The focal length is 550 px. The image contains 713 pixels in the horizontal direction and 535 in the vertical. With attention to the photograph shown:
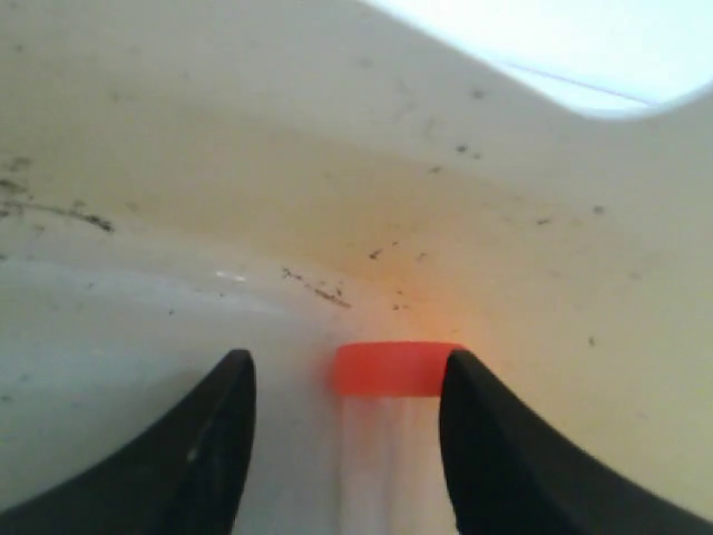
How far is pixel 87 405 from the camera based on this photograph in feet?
0.387

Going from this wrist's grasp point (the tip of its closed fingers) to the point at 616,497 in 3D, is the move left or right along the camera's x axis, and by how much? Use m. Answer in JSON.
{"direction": "right", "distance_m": 0.031}

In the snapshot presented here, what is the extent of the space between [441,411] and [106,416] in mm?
71

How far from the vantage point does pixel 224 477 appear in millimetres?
77

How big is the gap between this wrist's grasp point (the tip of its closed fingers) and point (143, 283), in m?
0.056

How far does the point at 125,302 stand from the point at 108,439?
2.9cm

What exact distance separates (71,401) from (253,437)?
47 mm

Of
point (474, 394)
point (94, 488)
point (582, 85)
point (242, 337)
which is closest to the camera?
point (94, 488)

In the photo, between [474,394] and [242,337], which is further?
[242,337]

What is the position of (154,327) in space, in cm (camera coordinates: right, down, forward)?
(-4.6, 1.9, 12.7)

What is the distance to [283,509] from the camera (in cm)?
13.2

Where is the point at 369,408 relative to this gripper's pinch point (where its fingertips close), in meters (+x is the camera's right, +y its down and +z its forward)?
(0.002, 0.011, 0.028)

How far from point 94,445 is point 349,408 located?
6.0 centimetres

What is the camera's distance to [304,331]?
5.61 inches

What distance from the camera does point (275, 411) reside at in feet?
0.442

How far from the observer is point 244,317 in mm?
136

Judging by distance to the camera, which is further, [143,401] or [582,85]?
[582,85]

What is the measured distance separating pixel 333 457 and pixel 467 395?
0.055 metres

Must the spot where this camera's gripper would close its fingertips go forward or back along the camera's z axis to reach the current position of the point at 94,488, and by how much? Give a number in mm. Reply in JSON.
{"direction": "back", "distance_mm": 51}

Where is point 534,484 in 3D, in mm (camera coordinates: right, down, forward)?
(23, 31, 72)

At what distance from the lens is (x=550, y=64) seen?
0.228 metres

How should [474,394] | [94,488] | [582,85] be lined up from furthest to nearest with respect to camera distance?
[582,85], [474,394], [94,488]

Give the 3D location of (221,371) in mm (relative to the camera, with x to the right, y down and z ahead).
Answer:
(-26, 25, 105)

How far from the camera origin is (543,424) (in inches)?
3.48

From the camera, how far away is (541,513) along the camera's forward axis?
0.067 metres
